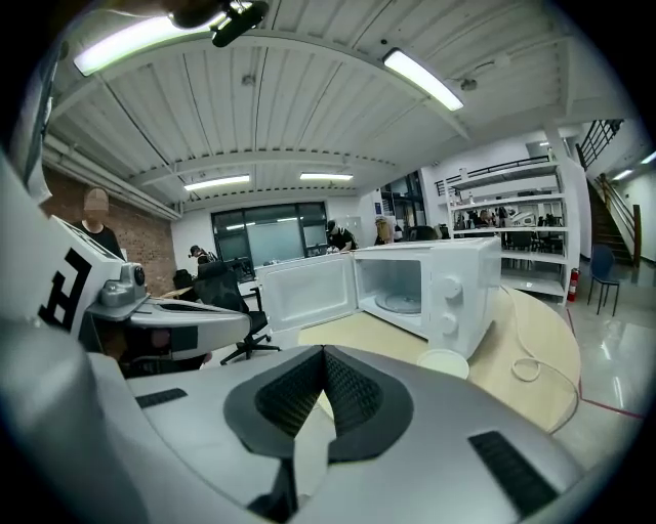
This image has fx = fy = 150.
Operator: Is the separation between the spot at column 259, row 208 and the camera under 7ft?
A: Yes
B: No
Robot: B
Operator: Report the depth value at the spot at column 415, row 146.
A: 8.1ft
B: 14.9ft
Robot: A
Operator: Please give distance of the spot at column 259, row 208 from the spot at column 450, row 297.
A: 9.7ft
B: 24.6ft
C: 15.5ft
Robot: C
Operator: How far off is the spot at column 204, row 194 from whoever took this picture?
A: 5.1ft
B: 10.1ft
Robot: B
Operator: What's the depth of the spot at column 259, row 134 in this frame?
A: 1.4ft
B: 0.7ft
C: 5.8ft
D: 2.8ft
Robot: C
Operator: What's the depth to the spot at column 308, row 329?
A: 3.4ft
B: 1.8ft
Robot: B
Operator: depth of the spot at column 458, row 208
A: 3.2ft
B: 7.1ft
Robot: B
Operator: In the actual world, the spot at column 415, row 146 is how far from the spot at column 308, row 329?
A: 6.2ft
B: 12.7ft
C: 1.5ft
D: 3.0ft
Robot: B
